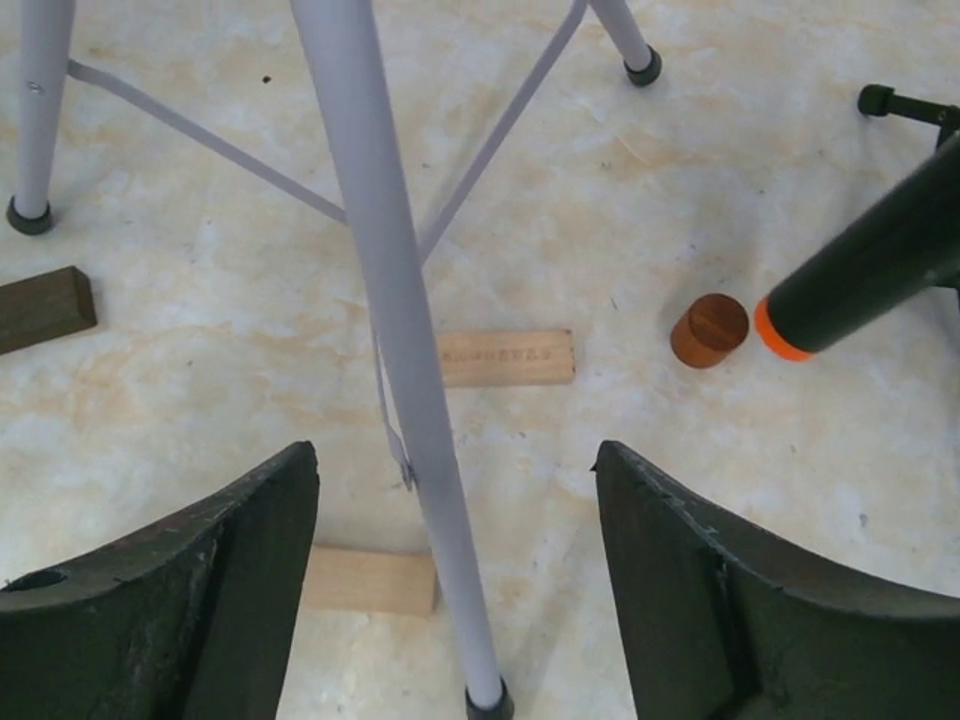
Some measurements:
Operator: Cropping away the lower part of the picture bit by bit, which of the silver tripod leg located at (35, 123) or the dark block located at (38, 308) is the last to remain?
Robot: the silver tripod leg
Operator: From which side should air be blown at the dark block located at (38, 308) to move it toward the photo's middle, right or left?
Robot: left
